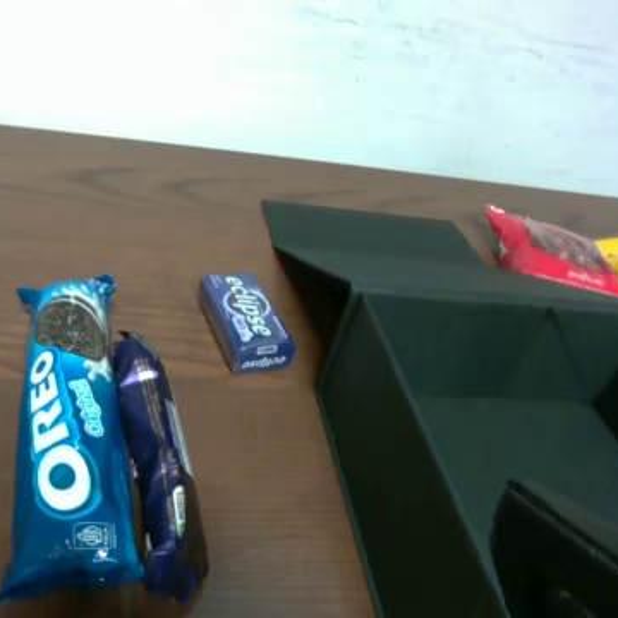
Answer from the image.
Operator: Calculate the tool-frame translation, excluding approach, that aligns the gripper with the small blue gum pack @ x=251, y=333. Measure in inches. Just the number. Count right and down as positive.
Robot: 0.4, 3.6
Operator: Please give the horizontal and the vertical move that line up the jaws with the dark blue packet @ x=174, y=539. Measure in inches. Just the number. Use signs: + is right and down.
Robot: -0.9, 4.3
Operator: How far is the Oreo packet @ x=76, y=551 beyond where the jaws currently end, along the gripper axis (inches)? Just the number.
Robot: 3.0
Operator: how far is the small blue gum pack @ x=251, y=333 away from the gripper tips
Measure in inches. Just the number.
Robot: 9.7
